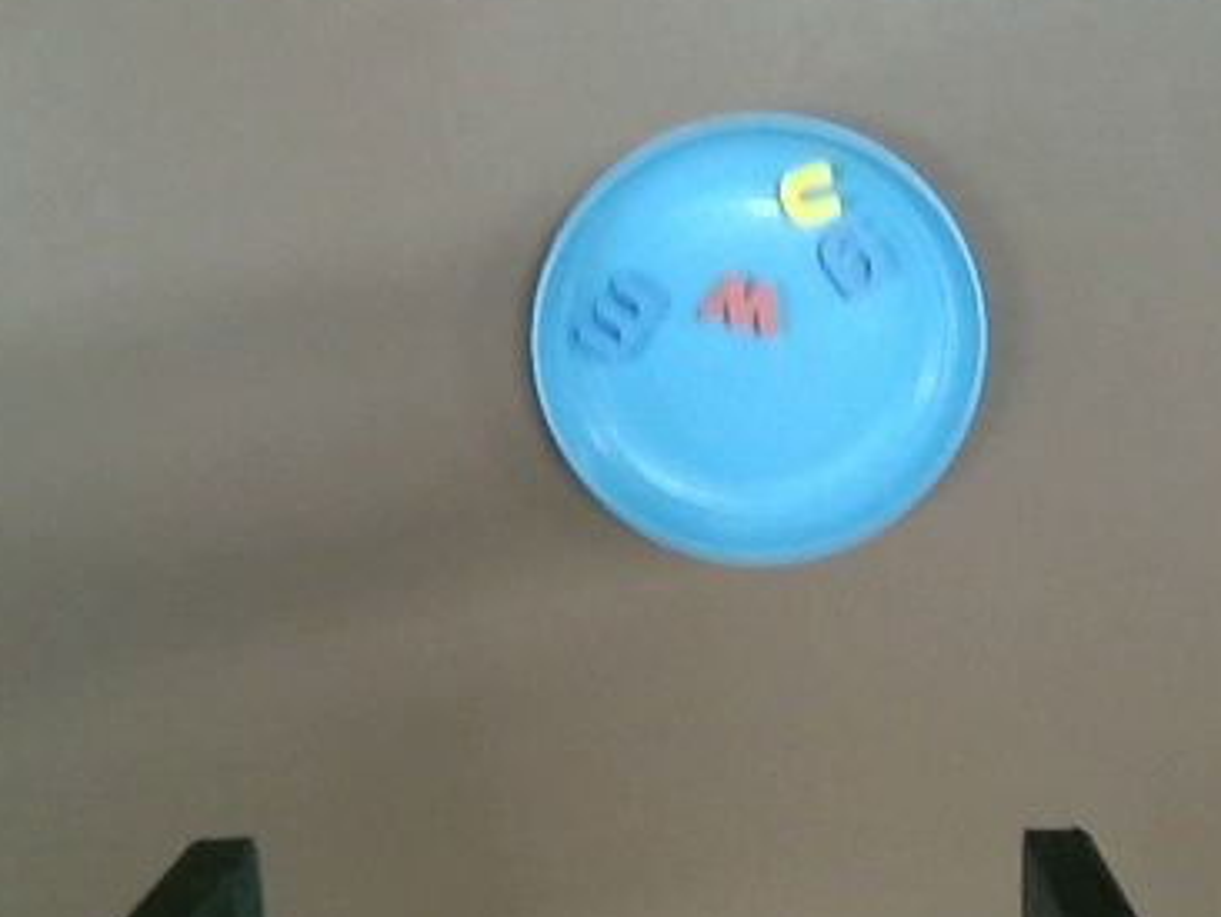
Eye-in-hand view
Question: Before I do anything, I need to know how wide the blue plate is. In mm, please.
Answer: 198 millimetres.

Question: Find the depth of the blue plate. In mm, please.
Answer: 580 millimetres.

